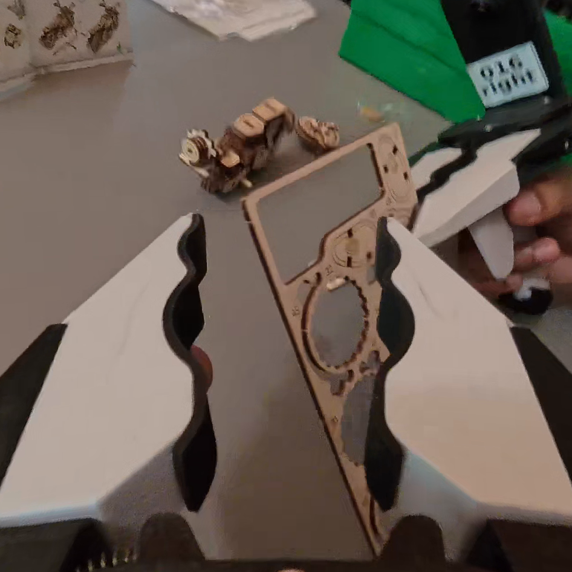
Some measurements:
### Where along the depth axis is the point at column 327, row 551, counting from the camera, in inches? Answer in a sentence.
The point at column 327, row 551 has a depth from the camera of 7.9 in.

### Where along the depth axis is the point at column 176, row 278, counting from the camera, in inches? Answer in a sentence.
The point at column 176, row 278 has a depth from the camera of 4.2 in.

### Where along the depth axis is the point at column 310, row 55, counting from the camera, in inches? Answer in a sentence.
The point at column 310, row 55 has a depth from the camera of 21.0 in.

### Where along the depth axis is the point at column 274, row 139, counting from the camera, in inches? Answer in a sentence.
The point at column 274, row 139 has a depth from the camera of 13.5 in.

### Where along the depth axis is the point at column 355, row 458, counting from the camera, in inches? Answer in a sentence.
The point at column 355, row 458 has a depth from the camera of 8.7 in.

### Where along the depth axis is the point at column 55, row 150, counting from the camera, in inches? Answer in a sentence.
The point at column 55, row 150 has a depth from the camera of 12.1 in.

